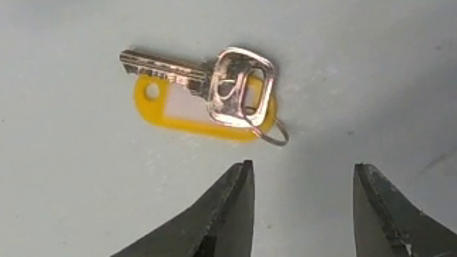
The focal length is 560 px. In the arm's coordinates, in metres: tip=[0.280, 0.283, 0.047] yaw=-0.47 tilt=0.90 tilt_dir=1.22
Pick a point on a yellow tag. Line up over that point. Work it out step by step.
Yellow tag: pixel (165, 104)
Where the gripper would land: (321, 163)
Offset right in the picture: about -0.052 m
Offset up in the picture: about 0.019 m
Picture right, in the arm's axes = (cos(yaw), sin(yaw)) = (cos(-0.47), sin(-0.47)) = (0.892, -0.453)
Picture up, in the arm's axes = (-sin(yaw), cos(yaw)) = (0.453, 0.892)
Move = offset right * picture right + offset up * picture up = -0.052 * (0.892, -0.453) + 0.019 * (0.453, 0.892) = (-0.038, 0.041) m
New position = tip + move = (0.280, 0.283) + (-0.038, 0.041) = (0.242, 0.324) m
Length of the move = sqrt((-0.038)^2 + 0.041^2) = 0.056 m
Lined up to begin with (within 0.02 m)? 0.056 >= 0.02, so no
